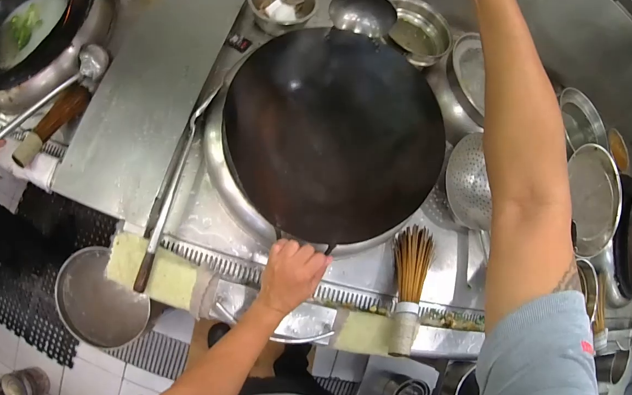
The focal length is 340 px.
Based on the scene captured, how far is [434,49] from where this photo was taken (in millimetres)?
900

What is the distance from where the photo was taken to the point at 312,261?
52.4 cm

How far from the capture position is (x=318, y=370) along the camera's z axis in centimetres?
147.9

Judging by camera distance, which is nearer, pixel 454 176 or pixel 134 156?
pixel 134 156

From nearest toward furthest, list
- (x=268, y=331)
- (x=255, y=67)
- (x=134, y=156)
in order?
1. (x=268, y=331)
2. (x=255, y=67)
3. (x=134, y=156)

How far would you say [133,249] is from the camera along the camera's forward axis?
652mm

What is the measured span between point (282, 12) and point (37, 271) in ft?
5.848

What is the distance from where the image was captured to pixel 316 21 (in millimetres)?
962

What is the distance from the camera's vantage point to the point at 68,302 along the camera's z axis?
2.691ft

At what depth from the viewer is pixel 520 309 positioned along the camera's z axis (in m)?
0.223

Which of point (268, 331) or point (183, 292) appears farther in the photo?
point (183, 292)

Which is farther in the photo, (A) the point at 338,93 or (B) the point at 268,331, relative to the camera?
(A) the point at 338,93

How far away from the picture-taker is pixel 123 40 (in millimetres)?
804

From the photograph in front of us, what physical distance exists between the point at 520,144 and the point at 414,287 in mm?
541

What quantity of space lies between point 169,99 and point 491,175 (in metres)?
0.730

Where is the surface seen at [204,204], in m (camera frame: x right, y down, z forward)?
(-0.261, 0.019, 0.765)

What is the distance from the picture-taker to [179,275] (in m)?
0.666

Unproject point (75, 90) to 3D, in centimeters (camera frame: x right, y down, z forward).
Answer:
(-67.2, -28.9, 73.4)

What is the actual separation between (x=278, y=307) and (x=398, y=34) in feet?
2.466

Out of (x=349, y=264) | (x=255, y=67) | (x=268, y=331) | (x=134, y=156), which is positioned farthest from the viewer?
(x=349, y=264)

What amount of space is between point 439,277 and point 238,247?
0.537 metres

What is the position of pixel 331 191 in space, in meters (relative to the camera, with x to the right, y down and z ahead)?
(0.030, -0.012, 0.647)

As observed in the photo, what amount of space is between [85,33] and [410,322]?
1.151 metres
